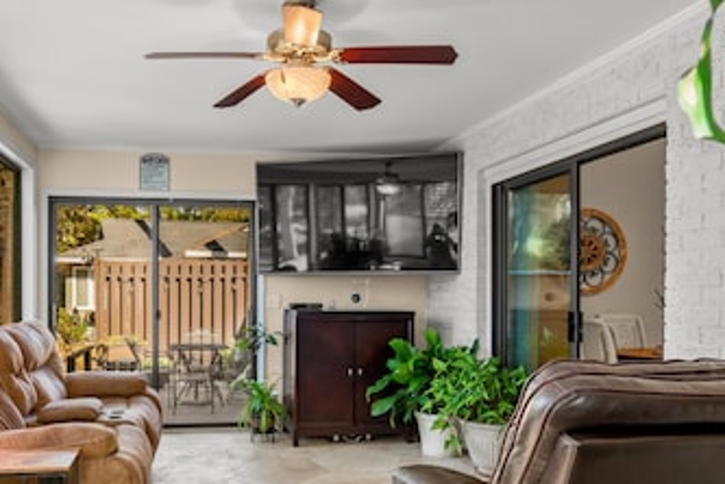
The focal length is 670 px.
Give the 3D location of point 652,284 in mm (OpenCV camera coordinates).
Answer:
(2447, 399, 6255)

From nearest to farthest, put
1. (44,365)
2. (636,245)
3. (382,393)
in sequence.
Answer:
(44,365) < (382,393) < (636,245)

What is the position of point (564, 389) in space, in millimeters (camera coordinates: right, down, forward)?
(440, 333, 1560)

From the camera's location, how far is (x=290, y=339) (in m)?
5.28

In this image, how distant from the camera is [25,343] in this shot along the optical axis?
3701 millimetres

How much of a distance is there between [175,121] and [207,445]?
2390 mm

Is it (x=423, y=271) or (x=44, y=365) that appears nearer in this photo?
(x=44, y=365)

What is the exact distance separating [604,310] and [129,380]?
4084 millimetres

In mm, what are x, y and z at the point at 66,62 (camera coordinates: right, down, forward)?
(-1584, -953, 3482)

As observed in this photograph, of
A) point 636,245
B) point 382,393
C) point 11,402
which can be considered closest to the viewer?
point 11,402

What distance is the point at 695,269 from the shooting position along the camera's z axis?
3.15m

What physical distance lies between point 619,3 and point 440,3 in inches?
30.4

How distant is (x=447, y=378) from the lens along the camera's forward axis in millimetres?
4703

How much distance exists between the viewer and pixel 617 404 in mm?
1548

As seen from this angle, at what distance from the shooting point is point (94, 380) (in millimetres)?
4204

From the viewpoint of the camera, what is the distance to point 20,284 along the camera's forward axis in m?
5.04

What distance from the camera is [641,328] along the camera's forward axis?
6176 millimetres

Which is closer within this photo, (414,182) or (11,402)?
(11,402)

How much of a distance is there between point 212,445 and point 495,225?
267cm

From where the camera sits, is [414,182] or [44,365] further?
[414,182]

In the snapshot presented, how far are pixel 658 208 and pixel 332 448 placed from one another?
11.6 ft

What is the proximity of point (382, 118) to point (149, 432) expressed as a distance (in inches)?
103

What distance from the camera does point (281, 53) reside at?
9.09 feet
